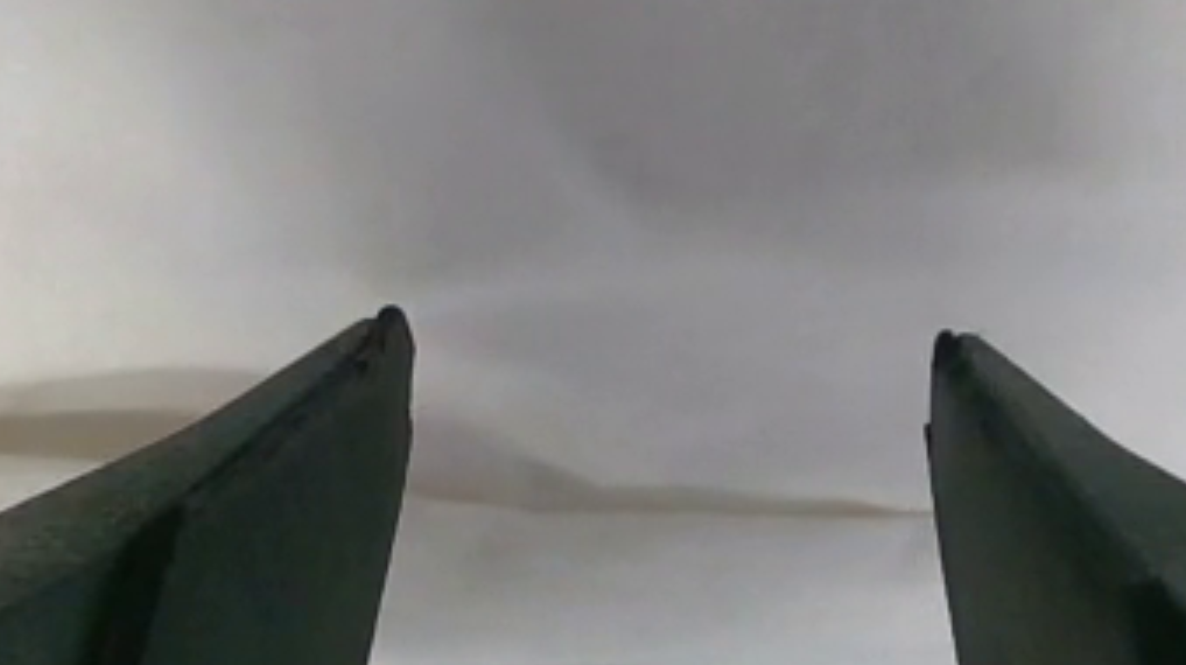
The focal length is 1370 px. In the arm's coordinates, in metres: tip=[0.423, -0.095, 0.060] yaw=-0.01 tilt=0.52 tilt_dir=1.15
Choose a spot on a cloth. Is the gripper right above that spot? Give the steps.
Cloth: pixel (662, 152)
Going straight down, the gripper lands at: (613, 201)
Gap right in the image ~ 0.007 m
Gap up in the image ~ 0.007 m
Image right, in the arm's axes = (cos(yaw), sin(yaw)) = (cos(-0.01), sin(-0.01)) = (1.000, -0.010)
Image up, in the arm's axes = (-sin(yaw), cos(yaw)) = (0.010, 1.000)
Move = gap right * image right + gap up * image up = 0.007 * (1.000, -0.010) + 0.007 * (0.010, 1.000) = (0.007, 0.007) m
Target = tip + move = (0.423, -0.095) + (0.007, 0.007) = (0.430, -0.088) m
Distance to move = sqrt(0.007**2 + 0.007**2) = 0.010 m
Lined up (within 0.02 m)? 0.010 < 0.02, so yes
